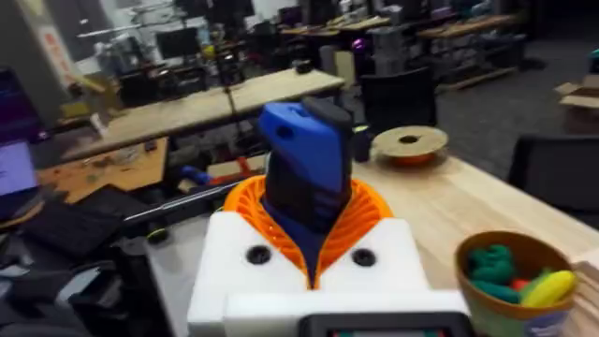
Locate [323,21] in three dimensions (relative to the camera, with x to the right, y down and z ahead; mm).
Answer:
(278, -2013, 4826)

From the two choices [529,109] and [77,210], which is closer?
[77,210]

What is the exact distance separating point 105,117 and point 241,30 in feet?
8.79

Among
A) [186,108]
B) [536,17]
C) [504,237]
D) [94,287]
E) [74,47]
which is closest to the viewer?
[94,287]

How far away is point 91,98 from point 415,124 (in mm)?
2487

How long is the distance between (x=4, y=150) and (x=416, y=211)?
1948 millimetres

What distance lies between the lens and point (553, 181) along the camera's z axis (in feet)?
3.23

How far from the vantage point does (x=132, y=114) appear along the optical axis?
9.426 ft

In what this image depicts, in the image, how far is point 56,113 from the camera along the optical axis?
3.09 meters

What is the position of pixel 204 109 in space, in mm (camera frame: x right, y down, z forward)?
(-743, -402, 2567)

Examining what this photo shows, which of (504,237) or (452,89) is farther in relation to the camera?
(452,89)

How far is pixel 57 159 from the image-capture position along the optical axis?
2133mm

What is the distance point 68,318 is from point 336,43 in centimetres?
443.0

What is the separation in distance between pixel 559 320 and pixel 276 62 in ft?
15.91

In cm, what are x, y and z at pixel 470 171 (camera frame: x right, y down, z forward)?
(42.6, 2.1, 87.4)

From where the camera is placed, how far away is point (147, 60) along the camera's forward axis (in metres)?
4.17

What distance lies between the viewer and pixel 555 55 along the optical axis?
4653 millimetres

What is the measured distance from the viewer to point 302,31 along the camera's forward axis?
4.83 meters

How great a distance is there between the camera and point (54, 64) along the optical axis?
3.18 meters

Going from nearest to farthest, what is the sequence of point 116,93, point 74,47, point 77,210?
point 77,210 → point 116,93 → point 74,47

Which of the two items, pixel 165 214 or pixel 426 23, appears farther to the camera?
pixel 426 23

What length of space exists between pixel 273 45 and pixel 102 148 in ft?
11.21

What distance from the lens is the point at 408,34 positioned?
4.10 metres
